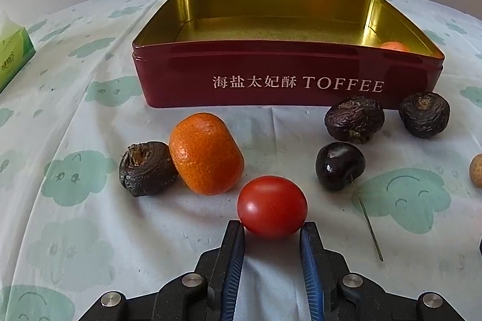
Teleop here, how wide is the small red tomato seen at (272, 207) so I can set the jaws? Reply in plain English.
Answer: About 1.2 inches, judging by the image.
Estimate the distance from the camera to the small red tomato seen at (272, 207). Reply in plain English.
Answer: About 4.4 inches.
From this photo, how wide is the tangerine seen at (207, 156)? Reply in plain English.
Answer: Maybe 1.2 inches.
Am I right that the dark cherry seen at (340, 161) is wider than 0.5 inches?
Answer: Yep.
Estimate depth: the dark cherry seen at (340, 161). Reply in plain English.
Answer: The depth is 5.4 inches.
